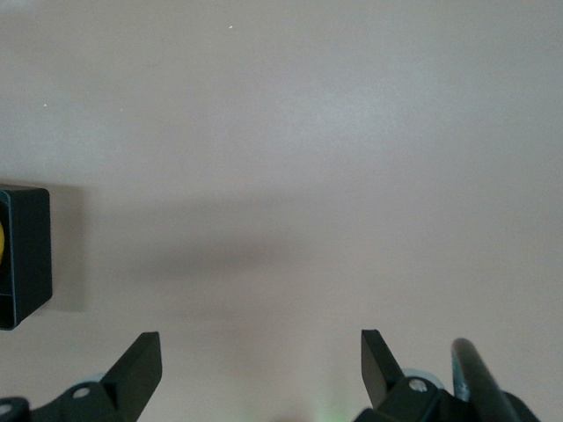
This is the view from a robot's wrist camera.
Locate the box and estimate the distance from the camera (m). column 27, row 255, 0.583 metres
